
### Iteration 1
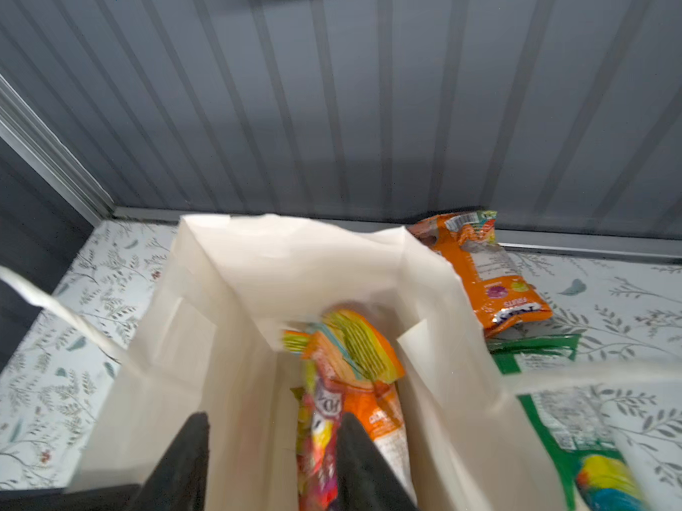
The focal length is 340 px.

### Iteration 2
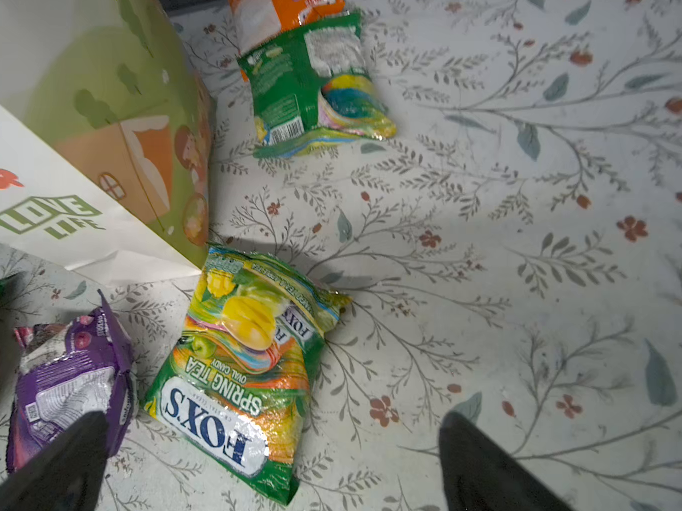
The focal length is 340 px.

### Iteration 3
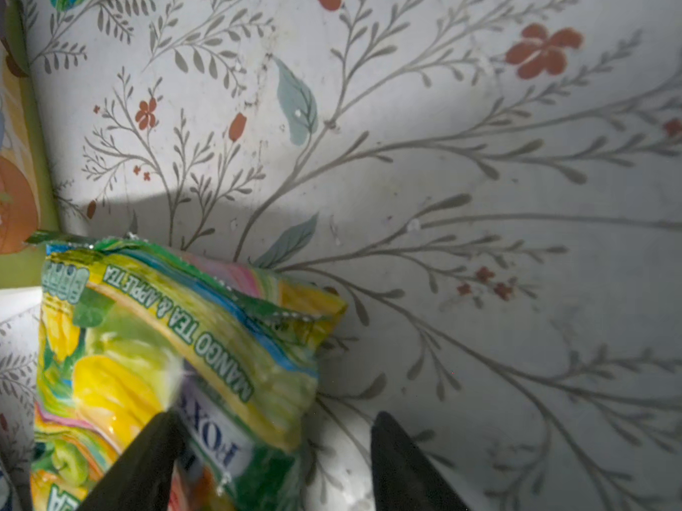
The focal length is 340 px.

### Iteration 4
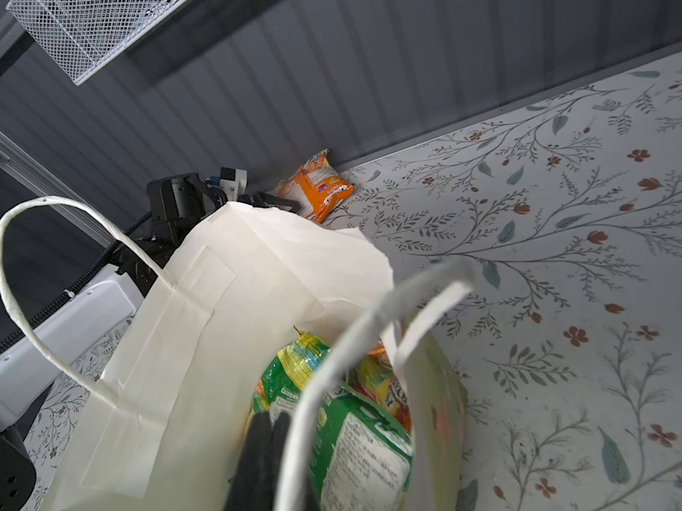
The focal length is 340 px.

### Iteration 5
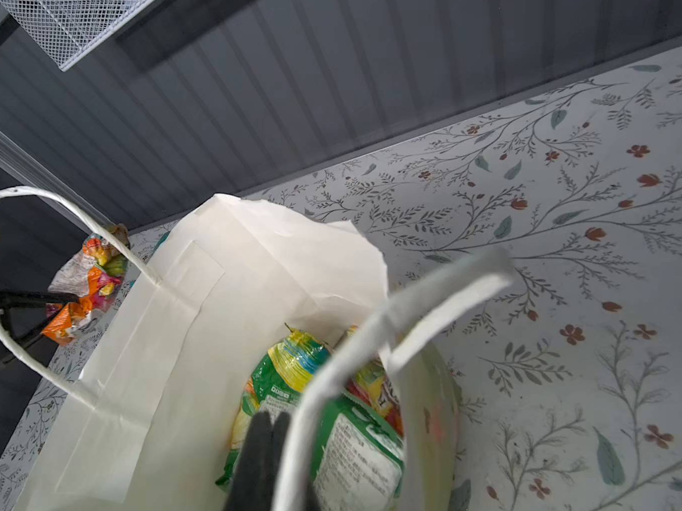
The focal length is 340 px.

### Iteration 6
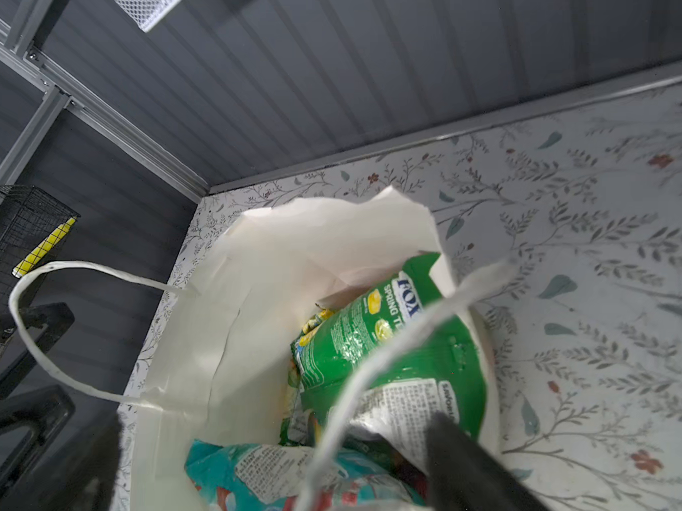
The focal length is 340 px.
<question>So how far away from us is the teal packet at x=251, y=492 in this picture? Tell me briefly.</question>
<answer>0.200 m, roughly.</answer>
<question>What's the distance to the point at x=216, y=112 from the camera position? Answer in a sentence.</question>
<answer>I'd estimate 0.602 m.</answer>
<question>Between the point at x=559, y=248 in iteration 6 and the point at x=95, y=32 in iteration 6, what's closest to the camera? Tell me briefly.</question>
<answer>Looks like the point at x=559, y=248 in iteration 6.</answer>
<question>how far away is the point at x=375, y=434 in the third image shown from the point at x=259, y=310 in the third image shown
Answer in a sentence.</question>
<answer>The distance is about 0.043 m.</answer>
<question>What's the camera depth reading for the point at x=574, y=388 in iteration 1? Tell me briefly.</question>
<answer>0.342 m, roughly.</answer>
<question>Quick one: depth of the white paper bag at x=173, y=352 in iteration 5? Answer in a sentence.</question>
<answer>I'd say 0.234 m.</answer>
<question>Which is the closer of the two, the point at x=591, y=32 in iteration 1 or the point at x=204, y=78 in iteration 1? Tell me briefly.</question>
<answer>the point at x=591, y=32 in iteration 1</answer>
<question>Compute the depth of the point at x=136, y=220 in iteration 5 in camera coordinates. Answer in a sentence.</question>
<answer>Its depth is about 0.817 m.</answer>
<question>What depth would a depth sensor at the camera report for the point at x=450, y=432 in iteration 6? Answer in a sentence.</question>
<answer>It's roughly 0.090 m from the lens.</answer>
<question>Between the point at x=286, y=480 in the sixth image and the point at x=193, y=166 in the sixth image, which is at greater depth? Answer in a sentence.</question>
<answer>That would be the point at x=193, y=166 in the sixth image.</answer>
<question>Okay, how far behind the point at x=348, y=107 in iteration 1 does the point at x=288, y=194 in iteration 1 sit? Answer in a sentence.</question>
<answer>The point at x=288, y=194 in iteration 1 is 0.132 m farther back.</answer>
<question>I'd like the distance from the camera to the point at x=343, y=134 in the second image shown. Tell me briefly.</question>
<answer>0.311 m, roughly.</answer>
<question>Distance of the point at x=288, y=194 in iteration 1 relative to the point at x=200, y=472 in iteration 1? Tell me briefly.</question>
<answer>roughly 0.440 m</answer>
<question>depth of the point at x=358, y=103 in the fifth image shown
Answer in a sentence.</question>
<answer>That's 0.570 m.</answer>
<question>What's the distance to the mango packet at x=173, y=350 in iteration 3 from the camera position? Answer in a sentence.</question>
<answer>Its depth is about 0.088 m.</answer>
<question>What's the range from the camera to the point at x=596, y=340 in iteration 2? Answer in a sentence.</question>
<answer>I'd say 0.256 m.</answer>
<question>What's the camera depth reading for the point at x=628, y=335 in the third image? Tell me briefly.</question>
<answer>Estimated at 0.096 m.</answer>
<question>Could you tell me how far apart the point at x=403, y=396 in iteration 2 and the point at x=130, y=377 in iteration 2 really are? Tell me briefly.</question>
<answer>roughly 0.207 m</answer>
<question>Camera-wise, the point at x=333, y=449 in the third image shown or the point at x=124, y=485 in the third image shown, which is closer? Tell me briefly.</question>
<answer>Closer: the point at x=124, y=485 in the third image shown</answer>
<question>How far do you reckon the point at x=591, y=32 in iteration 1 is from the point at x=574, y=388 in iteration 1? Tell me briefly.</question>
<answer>Around 0.270 m.</answer>
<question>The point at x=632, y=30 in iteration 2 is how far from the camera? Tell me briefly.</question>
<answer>About 0.333 m from the camera.</answer>
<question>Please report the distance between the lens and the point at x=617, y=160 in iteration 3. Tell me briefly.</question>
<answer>Somewhere near 0.095 m.</answer>
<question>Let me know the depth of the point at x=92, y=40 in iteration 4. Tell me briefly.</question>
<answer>Approximately 0.356 m.</answer>
